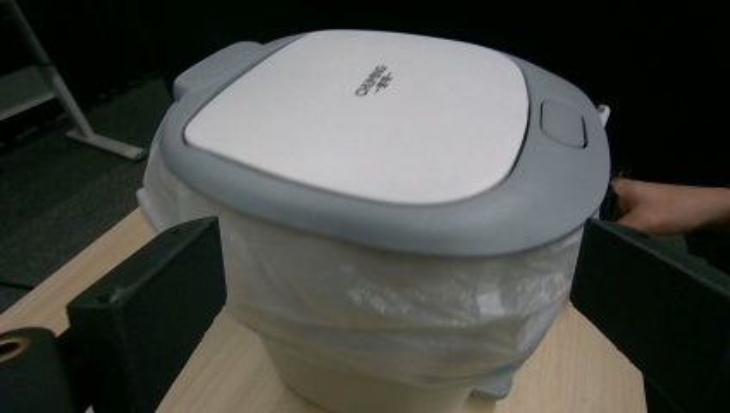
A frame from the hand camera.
The camera is separated from the spot at pixel [469, 240] by 0.127 meters.
The camera is separated from the spot at pixel [221, 289] by 0.088 meters.
The camera is separated from the spot at pixel [23, 123] by 1.844 meters.
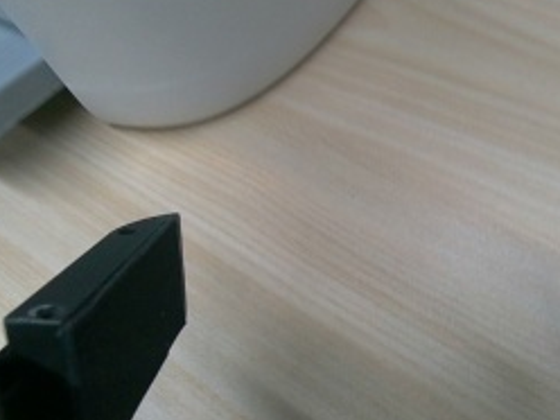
The camera is separated from the spot at pixel [91, 371] by 0.065 meters.
The camera is separated from the spot at pixel [504, 12] by 0.168 meters.
The camera is separated from the spot at pixel [371, 12] by 0.177 meters.
